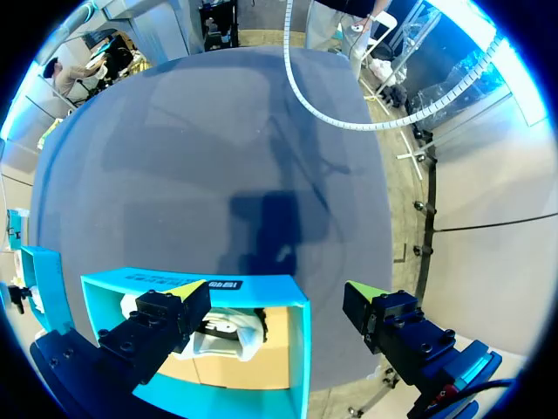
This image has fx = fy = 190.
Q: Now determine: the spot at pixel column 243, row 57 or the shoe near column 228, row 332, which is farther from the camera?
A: the spot at pixel column 243, row 57
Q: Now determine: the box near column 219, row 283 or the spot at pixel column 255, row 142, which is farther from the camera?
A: the spot at pixel column 255, row 142
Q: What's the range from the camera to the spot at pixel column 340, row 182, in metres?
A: 0.358 metres
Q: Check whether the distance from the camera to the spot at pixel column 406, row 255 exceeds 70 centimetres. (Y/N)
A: Y
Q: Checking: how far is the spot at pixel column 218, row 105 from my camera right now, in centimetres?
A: 36.2 centimetres
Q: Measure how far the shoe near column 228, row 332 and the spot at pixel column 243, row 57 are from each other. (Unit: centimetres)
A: 67.3 centimetres
